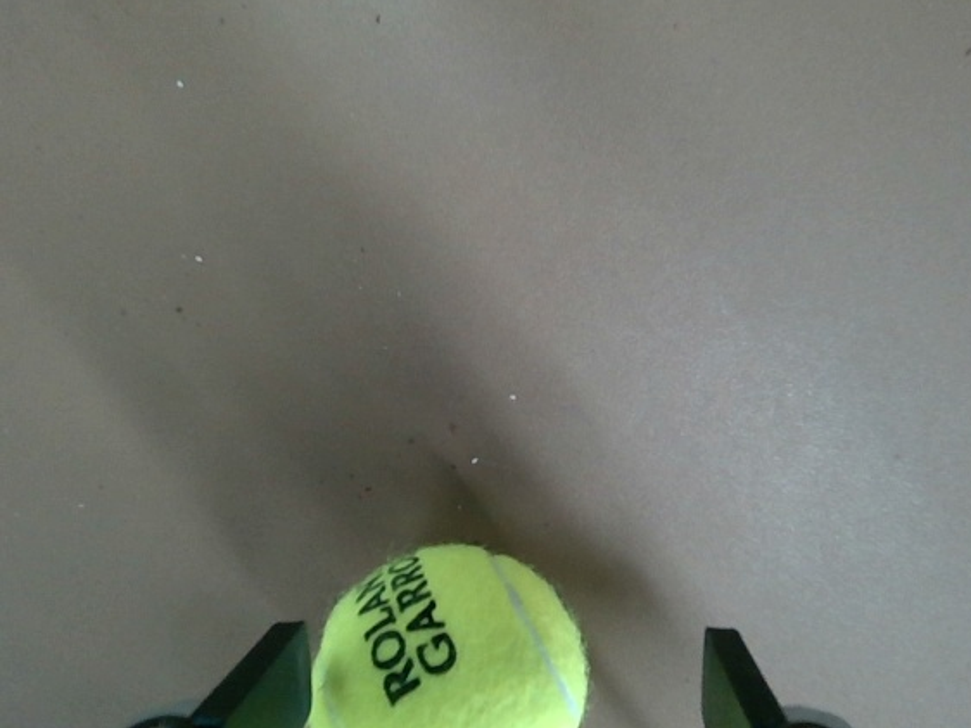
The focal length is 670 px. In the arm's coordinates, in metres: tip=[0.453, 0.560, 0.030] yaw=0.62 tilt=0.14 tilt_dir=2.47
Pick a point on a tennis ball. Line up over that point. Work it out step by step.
Tennis ball: at (451, 673)
Spot straight below the gripper: (513, 643)
Error right in the picture ≈ -0.010 m
Error up in the picture ≈ 0.003 m
Picture right, in the arm's axes = (cos(yaw), sin(yaw)) = (cos(0.62), sin(0.62)) = (0.814, 0.581)
Picture up, in the arm's axes = (-sin(yaw), cos(yaw)) = (-0.581, 0.814)
Move = error right * picture right + error up * picture up = -0.010 * (0.814, 0.581) + 0.003 * (-0.581, 0.814) = (-0.010, -0.003) m
Target = tip + move = (0.453, 0.560) + (-0.010, -0.003) = (0.443, 0.557) m
Distance to move = sqrt((-0.010)^2 + (-0.003)^2) = 0.010 m
Lined up already (within 0.02 m)? 0.010 < 0.02, so yes
